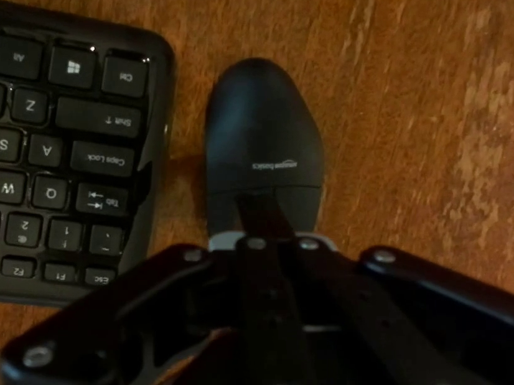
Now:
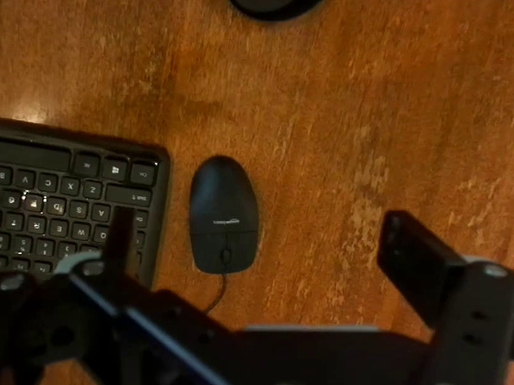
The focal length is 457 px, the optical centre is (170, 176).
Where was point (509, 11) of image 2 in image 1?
out of view
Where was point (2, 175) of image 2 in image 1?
out of view
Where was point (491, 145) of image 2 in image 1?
out of view
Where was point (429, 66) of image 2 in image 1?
out of view
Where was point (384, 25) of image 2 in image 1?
out of view
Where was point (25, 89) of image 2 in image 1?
out of view
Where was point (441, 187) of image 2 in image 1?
out of view
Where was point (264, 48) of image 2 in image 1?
out of view
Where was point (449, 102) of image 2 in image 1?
out of view
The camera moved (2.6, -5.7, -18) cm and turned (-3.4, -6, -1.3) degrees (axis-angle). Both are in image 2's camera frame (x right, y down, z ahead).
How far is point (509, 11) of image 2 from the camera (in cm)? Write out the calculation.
Same point in image 1: out of view, so can't triangulate
Estimated depth ≈ 38.3 cm
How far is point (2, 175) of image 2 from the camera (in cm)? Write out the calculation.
Same point in image 1: out of view, so can't triangulate
Estimated depth ≈ 38.1 cm
